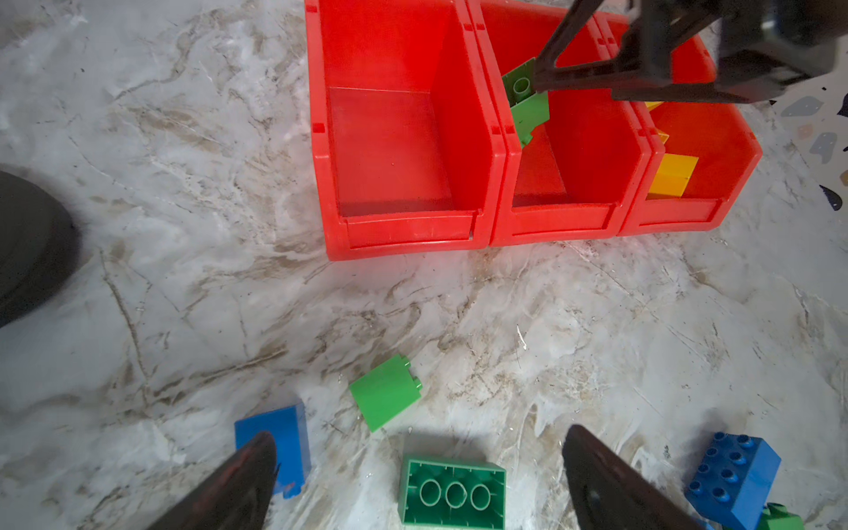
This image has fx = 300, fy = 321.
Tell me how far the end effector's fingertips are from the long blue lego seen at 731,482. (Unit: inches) 10.7 in
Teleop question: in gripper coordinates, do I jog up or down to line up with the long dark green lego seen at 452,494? down
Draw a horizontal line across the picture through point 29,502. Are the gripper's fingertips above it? yes
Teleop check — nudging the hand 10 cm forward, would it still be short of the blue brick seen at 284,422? no
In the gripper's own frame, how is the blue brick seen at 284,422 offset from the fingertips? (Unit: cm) left by 7.3 cm, then down by 5.2 cm, then forward by 5.4 cm
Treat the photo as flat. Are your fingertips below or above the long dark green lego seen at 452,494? above
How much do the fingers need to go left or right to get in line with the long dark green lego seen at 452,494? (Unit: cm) right by 2.2 cm
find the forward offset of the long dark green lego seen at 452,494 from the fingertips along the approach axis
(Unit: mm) 48 mm
